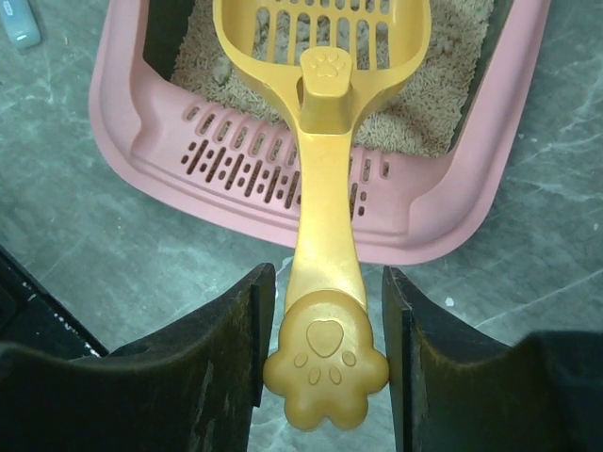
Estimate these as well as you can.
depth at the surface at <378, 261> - 262 millimetres
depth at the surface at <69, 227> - 366 millimetres
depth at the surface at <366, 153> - 267 millimetres
